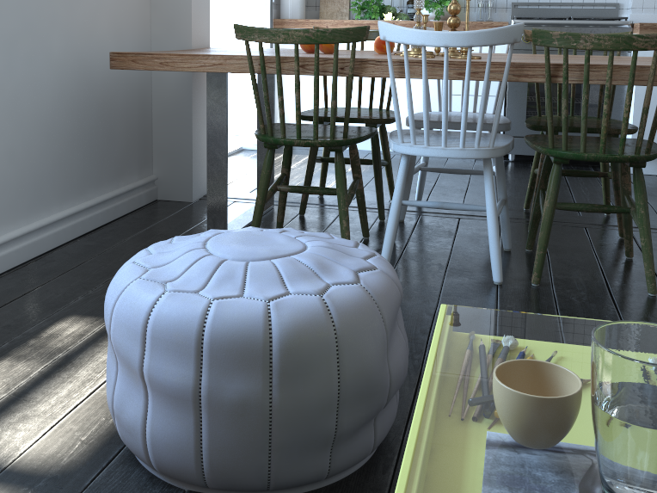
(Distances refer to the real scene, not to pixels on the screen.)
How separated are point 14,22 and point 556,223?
230cm

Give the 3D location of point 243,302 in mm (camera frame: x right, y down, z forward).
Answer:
(-144, 93, 1315)

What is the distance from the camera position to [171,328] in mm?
1305

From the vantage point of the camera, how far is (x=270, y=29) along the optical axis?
240 cm

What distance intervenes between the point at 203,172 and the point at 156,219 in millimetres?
489

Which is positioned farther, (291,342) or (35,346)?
(35,346)

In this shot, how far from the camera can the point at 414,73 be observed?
7.98 ft

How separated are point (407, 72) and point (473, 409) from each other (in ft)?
25.1

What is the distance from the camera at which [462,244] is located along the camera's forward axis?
2950 millimetres

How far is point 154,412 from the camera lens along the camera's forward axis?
1360 millimetres

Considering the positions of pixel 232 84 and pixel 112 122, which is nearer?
pixel 112 122

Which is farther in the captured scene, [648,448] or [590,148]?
[590,148]

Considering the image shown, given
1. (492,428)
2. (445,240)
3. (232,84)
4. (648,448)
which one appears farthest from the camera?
(232,84)

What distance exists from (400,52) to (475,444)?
752 cm

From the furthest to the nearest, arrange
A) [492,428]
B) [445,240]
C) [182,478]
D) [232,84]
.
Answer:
[232,84] > [492,428] > [445,240] > [182,478]

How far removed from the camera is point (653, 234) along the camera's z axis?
3152 mm

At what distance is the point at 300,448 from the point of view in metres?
1.35

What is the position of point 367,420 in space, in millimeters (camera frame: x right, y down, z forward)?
(69, 303, 1404)

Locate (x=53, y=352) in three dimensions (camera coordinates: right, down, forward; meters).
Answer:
(-0.69, 0.26, 1.94)

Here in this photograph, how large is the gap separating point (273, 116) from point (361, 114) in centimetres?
40

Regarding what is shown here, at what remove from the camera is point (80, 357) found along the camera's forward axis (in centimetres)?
192

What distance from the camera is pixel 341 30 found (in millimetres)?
2370

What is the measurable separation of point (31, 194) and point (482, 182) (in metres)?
2.40
